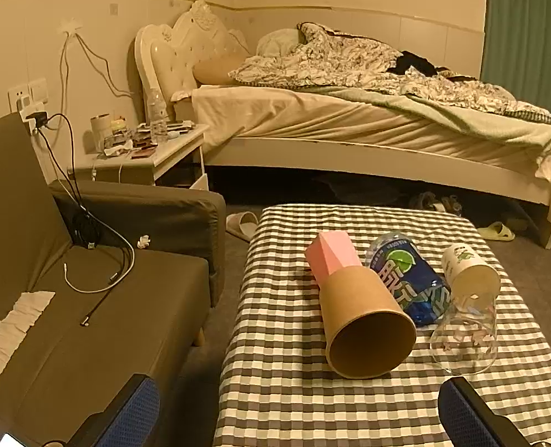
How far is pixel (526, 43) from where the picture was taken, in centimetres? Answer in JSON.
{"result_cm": 213}
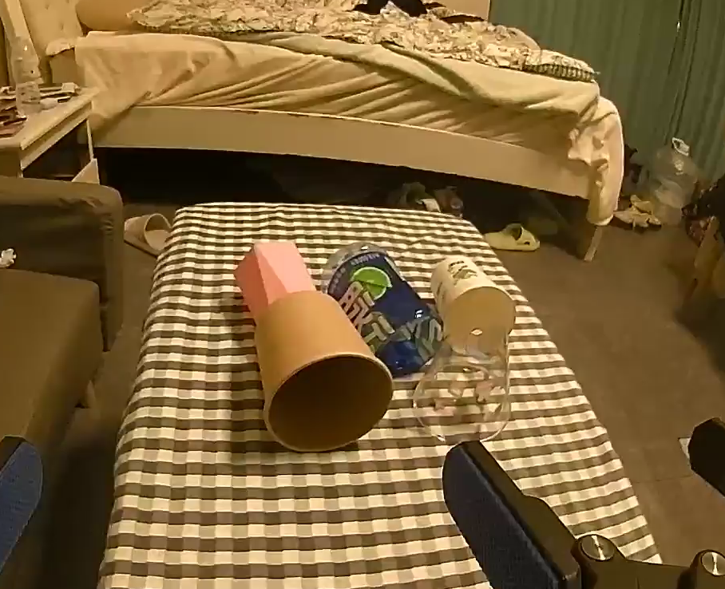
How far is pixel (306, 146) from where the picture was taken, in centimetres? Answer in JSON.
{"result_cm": 145}
